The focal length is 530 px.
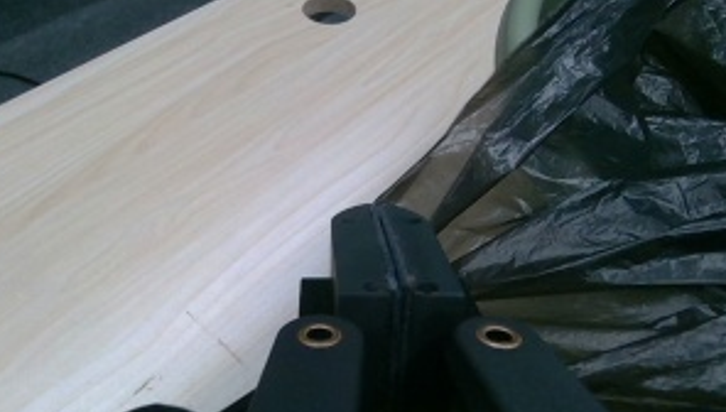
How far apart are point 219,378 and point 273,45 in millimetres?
292

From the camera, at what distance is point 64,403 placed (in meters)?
0.260

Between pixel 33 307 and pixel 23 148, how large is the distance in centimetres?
13.4

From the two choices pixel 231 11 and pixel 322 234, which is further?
pixel 231 11

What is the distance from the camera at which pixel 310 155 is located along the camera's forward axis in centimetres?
38.0

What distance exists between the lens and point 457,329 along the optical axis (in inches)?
2.90

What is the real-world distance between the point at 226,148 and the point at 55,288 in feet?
0.476

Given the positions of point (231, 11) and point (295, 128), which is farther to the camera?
point (231, 11)

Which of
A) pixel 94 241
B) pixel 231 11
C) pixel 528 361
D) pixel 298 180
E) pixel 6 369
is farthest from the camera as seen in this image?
pixel 231 11

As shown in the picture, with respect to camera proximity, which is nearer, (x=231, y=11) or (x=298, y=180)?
(x=298, y=180)

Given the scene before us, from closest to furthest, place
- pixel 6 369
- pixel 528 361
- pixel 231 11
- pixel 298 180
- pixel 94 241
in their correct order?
pixel 528 361 < pixel 6 369 < pixel 94 241 < pixel 298 180 < pixel 231 11

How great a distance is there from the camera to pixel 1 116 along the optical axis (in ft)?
1.243

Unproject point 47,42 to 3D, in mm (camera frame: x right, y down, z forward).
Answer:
(-914, -473, 1485)

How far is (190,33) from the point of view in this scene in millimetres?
458

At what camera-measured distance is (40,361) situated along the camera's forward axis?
27.1 cm

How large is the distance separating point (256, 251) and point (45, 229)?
0.135 metres

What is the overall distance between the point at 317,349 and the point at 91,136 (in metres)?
0.367

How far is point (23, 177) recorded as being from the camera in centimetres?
34.6

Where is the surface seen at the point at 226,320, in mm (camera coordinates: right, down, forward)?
(-77, 65, 296)

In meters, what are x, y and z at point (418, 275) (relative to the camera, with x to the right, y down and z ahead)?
(0.009, 0.011, 0.087)

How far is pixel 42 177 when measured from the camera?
0.347 m

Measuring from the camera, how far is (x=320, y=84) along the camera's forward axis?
428 millimetres
